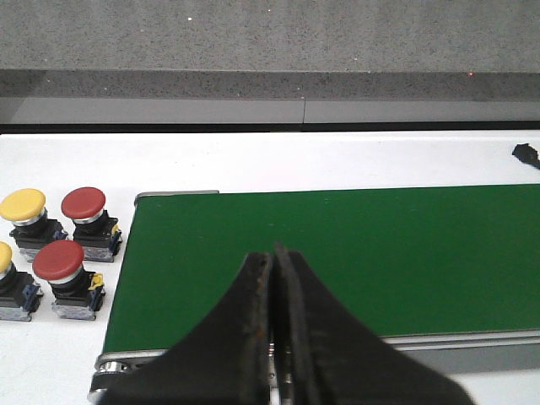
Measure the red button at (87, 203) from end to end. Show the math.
Actual size ~ 3.7 cm
Edge pixels: (62, 203), (105, 203)
Size in the image = 105 - 62 = 43 px
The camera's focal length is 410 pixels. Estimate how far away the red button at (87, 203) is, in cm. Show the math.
Distance from the camera = focal length * actual size / size in the image = 410 * 3.7 / 43 = 35.3 cm
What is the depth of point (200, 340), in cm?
7.1
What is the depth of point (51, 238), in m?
0.399
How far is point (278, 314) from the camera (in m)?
0.106
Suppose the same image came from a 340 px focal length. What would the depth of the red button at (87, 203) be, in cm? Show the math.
Distance from the camera = focal length * actual size / size in the image = 340 * 3.7 / 43 = 29.3 cm
